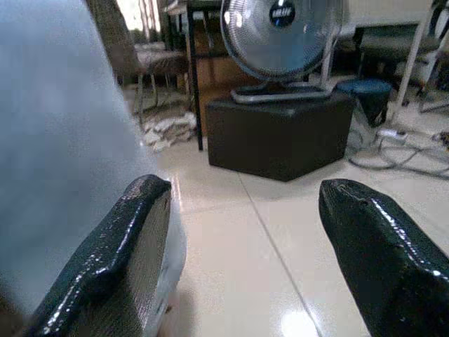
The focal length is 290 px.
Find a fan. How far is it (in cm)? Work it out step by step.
Pixel: (280, 31)
Endpoints: (228, 51), (330, 51)
Apparent span = 330 − 228 = 102 px
Actual span ≈ 36.0 cm
Depth = focal length × actual span / apparent span = 290 × 36.0 / 102 = 102.4 cm
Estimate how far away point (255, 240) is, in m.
0.843
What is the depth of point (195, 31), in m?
1.218
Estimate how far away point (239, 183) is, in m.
1.085
